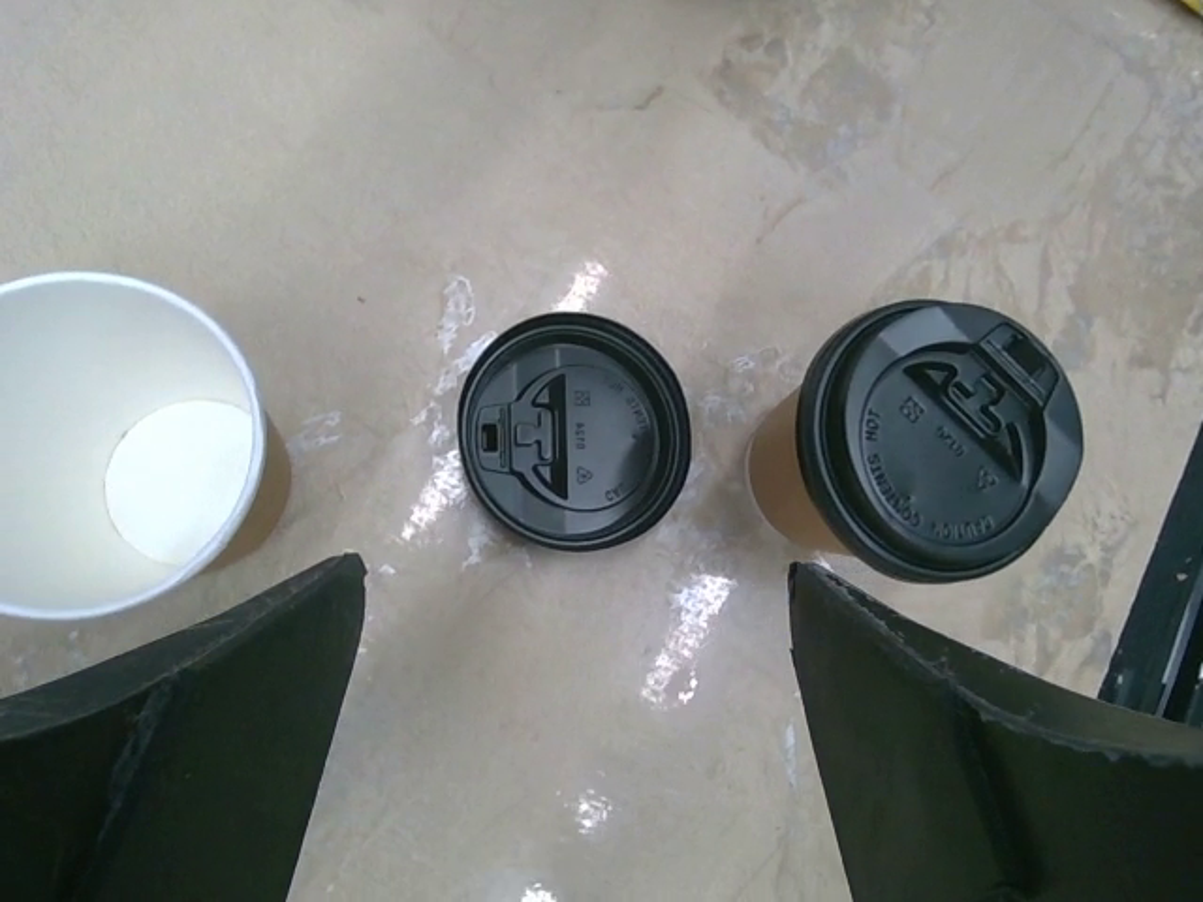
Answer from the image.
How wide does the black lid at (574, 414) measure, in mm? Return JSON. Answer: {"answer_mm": 90}
